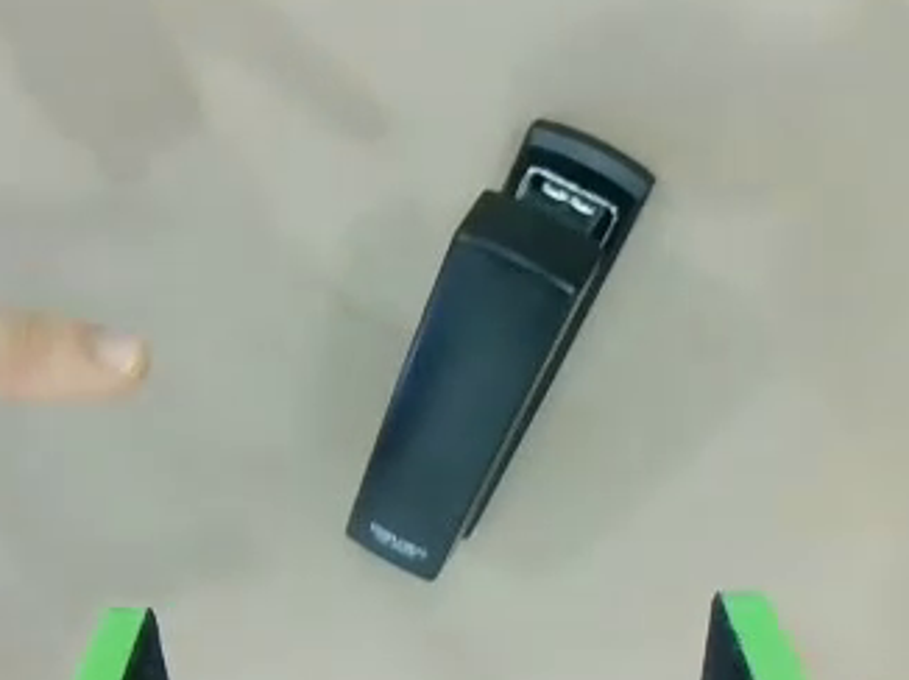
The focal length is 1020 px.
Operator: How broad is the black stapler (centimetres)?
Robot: 3.0 cm.
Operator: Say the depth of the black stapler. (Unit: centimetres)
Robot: 19.6 cm.
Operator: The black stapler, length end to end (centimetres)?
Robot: 11.6 cm.
